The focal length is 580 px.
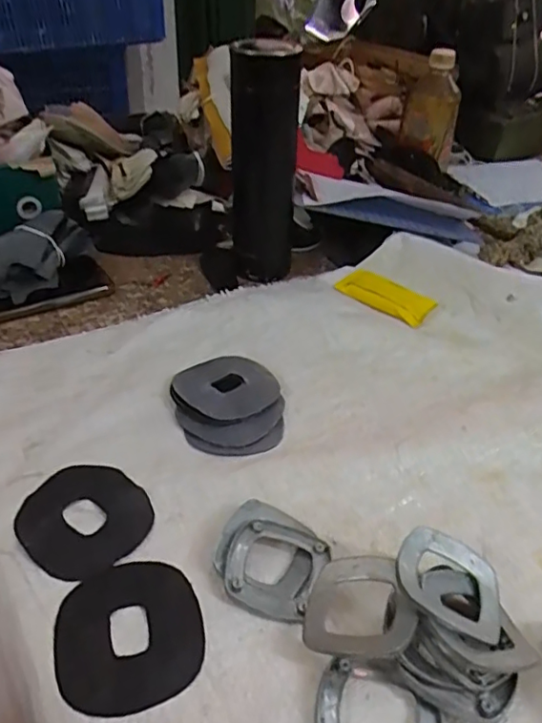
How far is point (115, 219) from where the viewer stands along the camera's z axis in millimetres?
712

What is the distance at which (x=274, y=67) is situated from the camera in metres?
0.53

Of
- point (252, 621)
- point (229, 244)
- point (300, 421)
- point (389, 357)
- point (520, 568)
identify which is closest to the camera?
point (252, 621)

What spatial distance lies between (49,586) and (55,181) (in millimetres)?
499

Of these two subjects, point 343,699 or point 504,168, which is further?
point 504,168

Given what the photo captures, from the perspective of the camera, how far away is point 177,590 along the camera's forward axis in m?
0.34

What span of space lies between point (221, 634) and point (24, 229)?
0.45 m

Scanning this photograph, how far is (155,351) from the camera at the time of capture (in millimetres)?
525

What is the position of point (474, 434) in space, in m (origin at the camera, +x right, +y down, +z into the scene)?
(0.155, 0.056, 0.441)

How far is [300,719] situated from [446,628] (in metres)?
0.09

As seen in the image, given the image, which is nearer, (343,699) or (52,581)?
(343,699)

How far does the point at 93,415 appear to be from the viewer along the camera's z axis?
449 millimetres

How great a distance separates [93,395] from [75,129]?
45.7cm

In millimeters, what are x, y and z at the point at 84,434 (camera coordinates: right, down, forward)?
(-140, 55, 432)

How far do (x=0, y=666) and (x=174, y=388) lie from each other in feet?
0.72

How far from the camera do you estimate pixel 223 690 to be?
0.30 m

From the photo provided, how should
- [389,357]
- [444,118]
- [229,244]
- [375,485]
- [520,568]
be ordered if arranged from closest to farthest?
[520,568] → [375,485] → [389,357] → [229,244] → [444,118]

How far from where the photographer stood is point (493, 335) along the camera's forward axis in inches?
22.48

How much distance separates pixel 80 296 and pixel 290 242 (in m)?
0.24

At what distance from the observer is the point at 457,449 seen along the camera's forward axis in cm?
43.2

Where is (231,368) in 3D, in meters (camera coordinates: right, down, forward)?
(-0.034, 0.006, 0.496)

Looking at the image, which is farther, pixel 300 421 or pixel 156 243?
pixel 156 243

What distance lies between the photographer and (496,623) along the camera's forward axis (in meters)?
0.31
